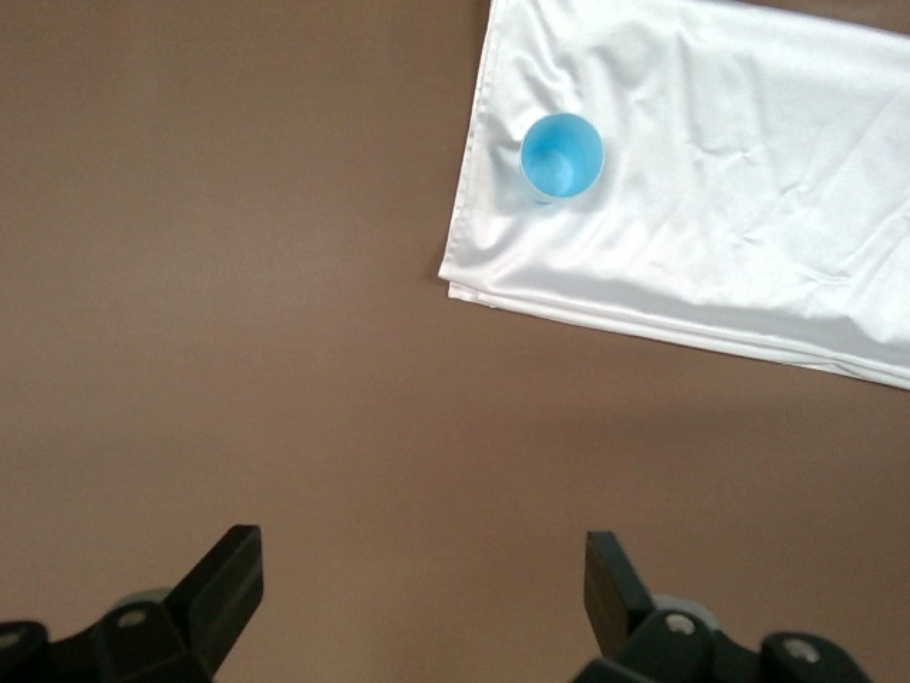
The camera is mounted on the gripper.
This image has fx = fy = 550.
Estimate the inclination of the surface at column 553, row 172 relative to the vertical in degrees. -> 88°
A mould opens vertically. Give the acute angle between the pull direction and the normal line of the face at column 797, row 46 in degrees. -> 2°
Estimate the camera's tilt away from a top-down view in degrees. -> 4°
